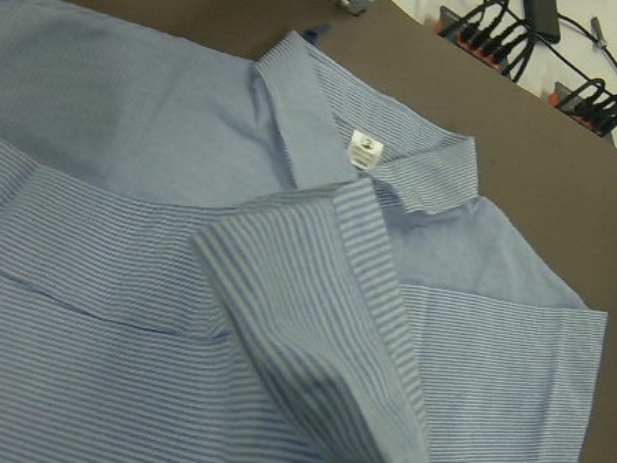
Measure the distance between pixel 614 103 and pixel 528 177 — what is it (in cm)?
24.1

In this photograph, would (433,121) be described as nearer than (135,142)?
No

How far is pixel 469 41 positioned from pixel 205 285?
0.397 meters

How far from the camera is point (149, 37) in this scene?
38.4cm

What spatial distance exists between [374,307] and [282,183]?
0.215 meters

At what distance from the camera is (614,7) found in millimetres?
825

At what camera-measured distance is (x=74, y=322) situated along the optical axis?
1.096ft

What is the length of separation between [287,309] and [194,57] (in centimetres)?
24.5

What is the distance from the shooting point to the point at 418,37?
0.491 meters

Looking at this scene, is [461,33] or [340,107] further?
[461,33]

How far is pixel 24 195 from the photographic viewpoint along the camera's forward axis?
0.336 metres

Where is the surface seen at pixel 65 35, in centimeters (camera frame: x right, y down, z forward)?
(-13.0, -10.6, 36.1)

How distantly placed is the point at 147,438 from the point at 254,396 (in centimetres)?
15.0

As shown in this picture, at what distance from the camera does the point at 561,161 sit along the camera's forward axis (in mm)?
554

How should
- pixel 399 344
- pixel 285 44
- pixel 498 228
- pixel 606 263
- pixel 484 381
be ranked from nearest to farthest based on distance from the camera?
1. pixel 399 344
2. pixel 285 44
3. pixel 484 381
4. pixel 498 228
5. pixel 606 263

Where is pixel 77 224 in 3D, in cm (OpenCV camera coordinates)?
(-12.0, -0.3, 34.6)

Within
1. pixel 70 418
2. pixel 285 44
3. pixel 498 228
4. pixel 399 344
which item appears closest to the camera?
pixel 399 344

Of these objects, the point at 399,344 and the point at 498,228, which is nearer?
the point at 399,344

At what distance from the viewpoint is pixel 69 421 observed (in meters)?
0.323

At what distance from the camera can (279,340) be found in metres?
0.193

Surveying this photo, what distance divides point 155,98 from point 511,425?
0.340 m

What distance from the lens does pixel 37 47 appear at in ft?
1.156

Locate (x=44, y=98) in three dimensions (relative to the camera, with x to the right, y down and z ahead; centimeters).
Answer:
(-13.7, -6.9, 35.0)
